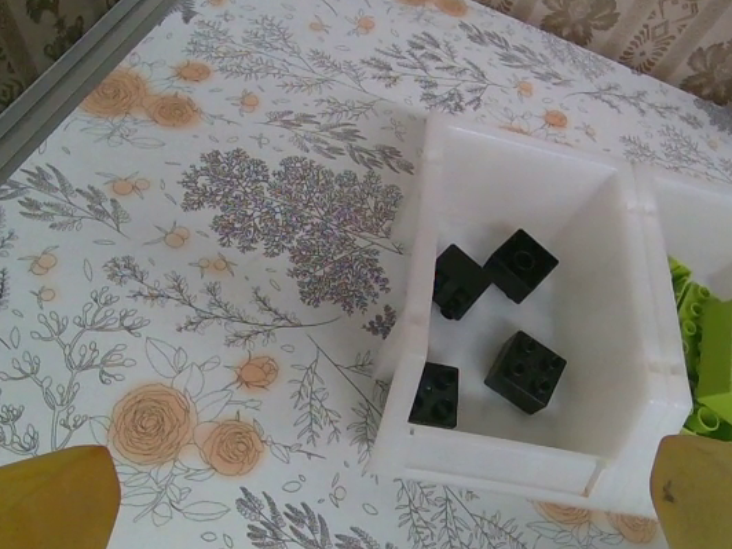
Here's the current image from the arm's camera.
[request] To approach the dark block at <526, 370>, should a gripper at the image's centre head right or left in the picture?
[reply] right
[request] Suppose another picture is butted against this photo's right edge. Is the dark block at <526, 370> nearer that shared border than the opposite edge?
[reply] yes
